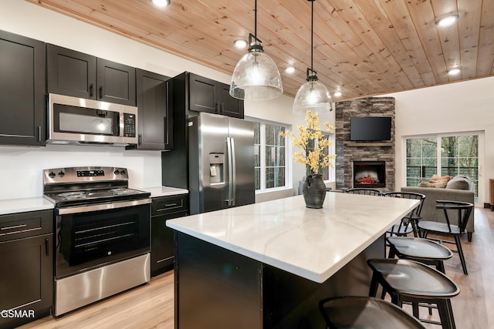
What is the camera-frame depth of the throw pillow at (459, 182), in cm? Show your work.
Opposite edges: (447, 183), (473, 185)
Physical size across the line of sight ≈ 40.9 cm
Size in the image = √((473 − 447)² + (185 − 183)²) = 26 px
Focal length ≈ 250 px
Depth = focal length × physical size ÷ size in the image = 250 × 40.9 ÷ 26 = 393.3 cm
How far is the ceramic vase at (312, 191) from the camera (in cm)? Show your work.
Opposite edges: (314, 173), (314, 208)
Physical size across the line of sight ≈ 25.4 cm
Size in the image = 208 − 173 = 35 px
Depth = focal length × physical size ÷ size in the image = 250 × 25.4 ÷ 35 = 181.4 cm
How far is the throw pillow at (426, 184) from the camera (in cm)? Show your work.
Opposite edges: (418, 184), (433, 185)
Physical size across the line of sight ≈ 25.9 cm
Size in the image = √((433 − 418)² + (185 − 184)²) = 15 px
Depth = focal length × physical size ÷ size in the image = 250 × 25.9 ÷ 15 = 431.7 cm
